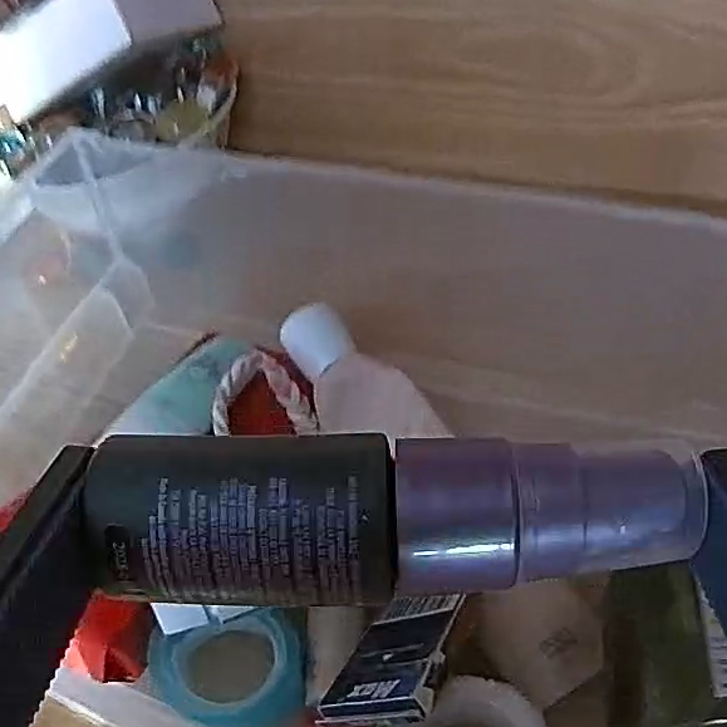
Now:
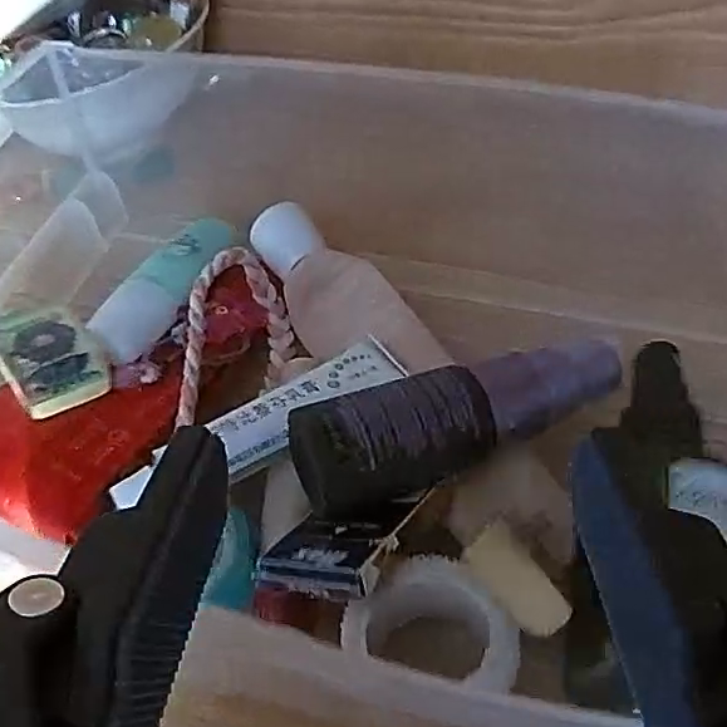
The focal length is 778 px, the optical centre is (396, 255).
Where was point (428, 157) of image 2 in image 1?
[462, 263]
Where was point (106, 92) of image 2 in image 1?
[131, 179]
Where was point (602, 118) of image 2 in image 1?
[639, 231]
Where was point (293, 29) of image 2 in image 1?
[319, 109]
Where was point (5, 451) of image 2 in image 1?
hidden
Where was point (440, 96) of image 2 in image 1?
[476, 205]
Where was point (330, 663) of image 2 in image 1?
out of view
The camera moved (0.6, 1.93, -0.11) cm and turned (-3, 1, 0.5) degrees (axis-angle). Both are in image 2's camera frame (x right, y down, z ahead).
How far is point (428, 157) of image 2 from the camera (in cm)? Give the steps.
Match in image 1: (462, 263)
Lens distortion: small
Without the rotation = (462, 263) rotated by (3, -1, -0.5) degrees = (448, 222)
Parallax in y = 222 - 157 = 65 px
Pixels from centre = 222 - 255 = -33 px
Depth = (focal length * move down - pixels from centre * move ahead) / parallax = (778 * 1.93 - (-33) * (-0.11)) / 65 = (1501.54 - 3.63) / 65 = 1497.91 / 65 = 23.0 cm
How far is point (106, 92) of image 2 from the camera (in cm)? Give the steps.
Match in image 1: (131, 179)
Lens distortion: too large to triangulate
Estimated depth ≈ 25.1 cm
